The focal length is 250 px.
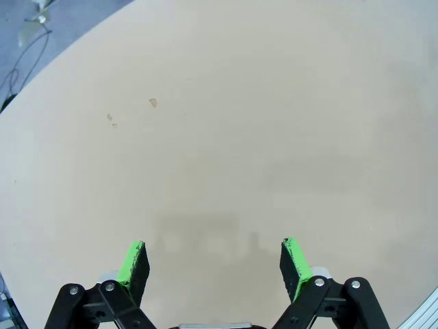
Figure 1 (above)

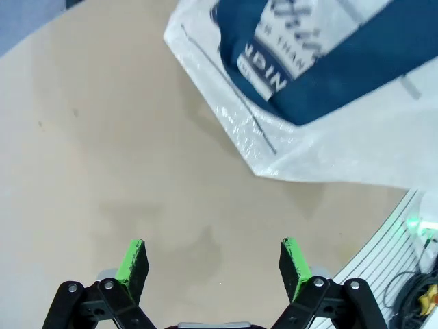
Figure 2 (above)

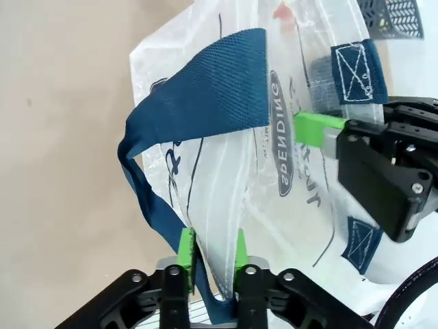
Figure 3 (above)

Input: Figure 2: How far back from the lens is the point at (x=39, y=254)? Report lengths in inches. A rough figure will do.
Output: 10
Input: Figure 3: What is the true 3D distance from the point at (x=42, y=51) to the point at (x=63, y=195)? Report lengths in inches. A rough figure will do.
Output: 9
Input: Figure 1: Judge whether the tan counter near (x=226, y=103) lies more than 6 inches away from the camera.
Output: Yes.
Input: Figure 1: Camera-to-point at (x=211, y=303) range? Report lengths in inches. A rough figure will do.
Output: 9
